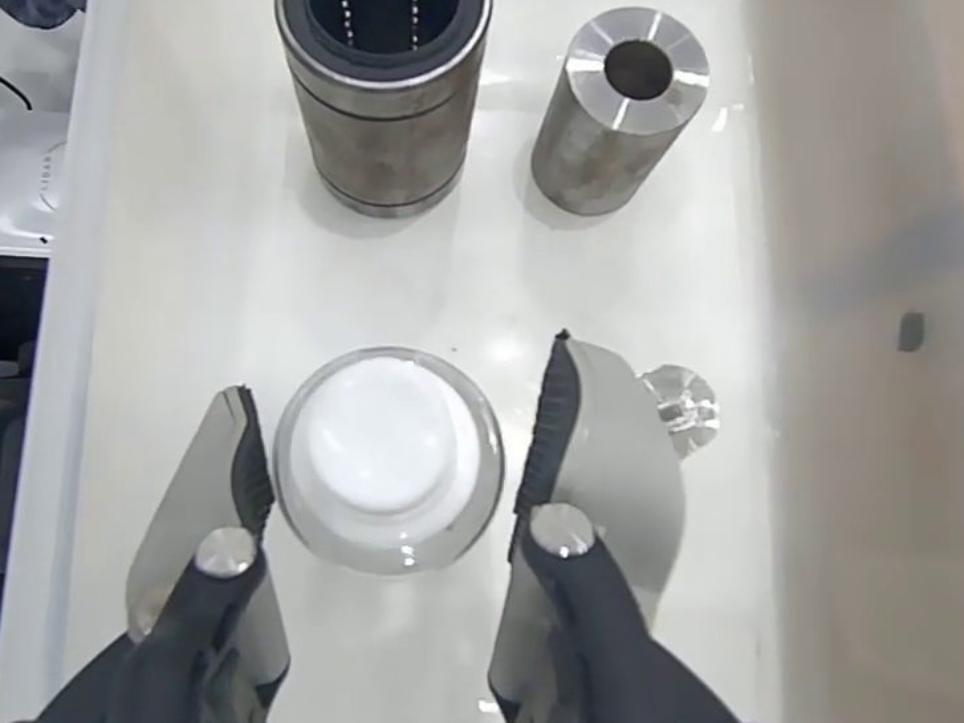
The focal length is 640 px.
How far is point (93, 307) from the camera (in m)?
0.111
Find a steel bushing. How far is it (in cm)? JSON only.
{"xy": [618, 106], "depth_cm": 16.5}
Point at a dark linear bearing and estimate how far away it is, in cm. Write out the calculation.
Pixel: (383, 73)
Opposite edges: (293, 85), (486, 34)
Apparent size = sqrt((486 - 293)^2 + (85 - 34)^2) = 200 px
True size ≈ 4.7 cm
Distance = focal length * true size / apparent size = 640 * 4.7 / 200 = 15.0 cm
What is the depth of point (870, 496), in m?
0.161
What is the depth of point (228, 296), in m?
0.208
